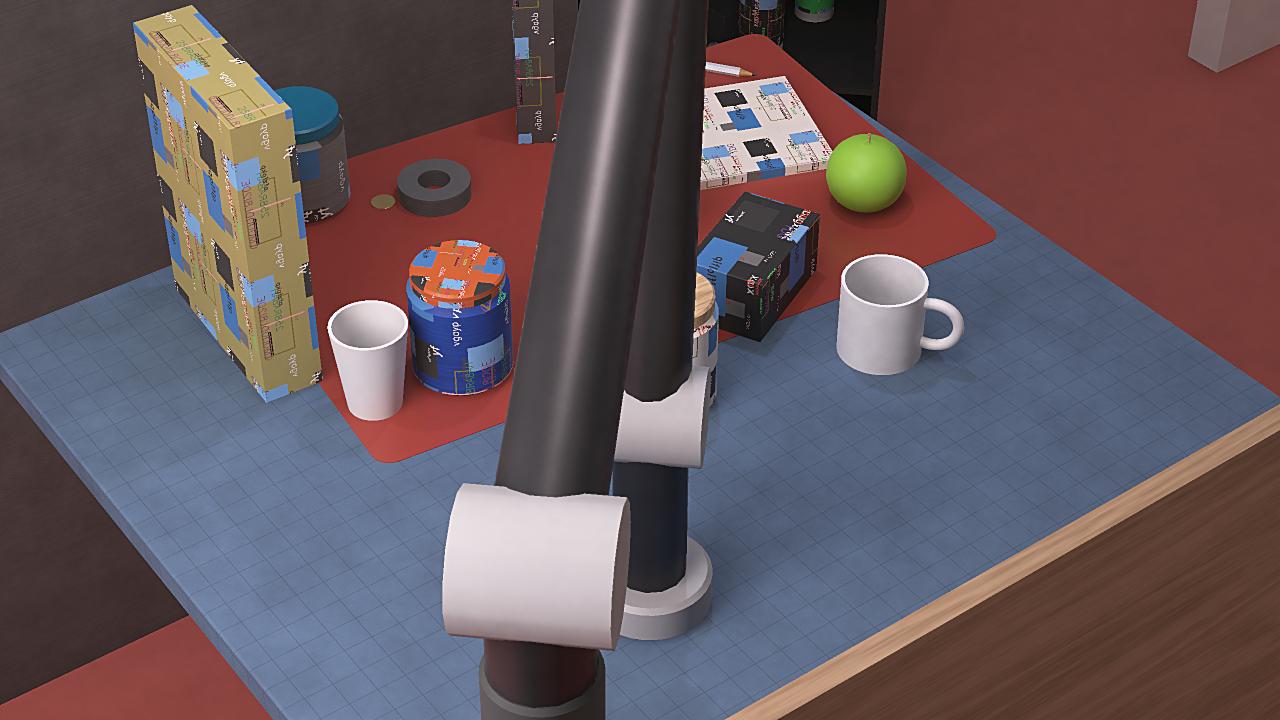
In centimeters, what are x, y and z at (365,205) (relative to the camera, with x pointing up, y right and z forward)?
(15.0, -26.7, 220.3)

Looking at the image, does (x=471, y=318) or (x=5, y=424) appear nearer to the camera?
(x=471, y=318)

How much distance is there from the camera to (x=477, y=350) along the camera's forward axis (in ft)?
6.39

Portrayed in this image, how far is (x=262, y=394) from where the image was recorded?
6.481ft

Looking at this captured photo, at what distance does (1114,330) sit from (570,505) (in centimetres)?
107.7

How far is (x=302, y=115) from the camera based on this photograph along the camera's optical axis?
2.13 metres

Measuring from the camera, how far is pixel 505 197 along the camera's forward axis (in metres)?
2.21

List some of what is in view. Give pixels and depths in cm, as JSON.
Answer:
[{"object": "jar", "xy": [460, 318], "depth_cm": 192.0}]

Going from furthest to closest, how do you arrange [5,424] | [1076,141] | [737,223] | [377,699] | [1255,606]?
[1076,141] → [5,424] → [737,223] → [1255,606] → [377,699]

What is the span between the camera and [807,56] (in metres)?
3.48

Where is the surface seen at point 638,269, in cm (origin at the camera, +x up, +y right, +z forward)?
(4.8, -0.1, 120.1)

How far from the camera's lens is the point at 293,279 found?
6.280 feet

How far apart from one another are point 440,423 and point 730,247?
1.019ft

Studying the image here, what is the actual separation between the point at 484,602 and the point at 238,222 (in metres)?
0.85

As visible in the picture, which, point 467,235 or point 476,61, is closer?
point 467,235

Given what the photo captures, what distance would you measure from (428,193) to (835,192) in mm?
392

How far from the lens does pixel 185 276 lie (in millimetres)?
2055

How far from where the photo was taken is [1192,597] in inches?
68.55
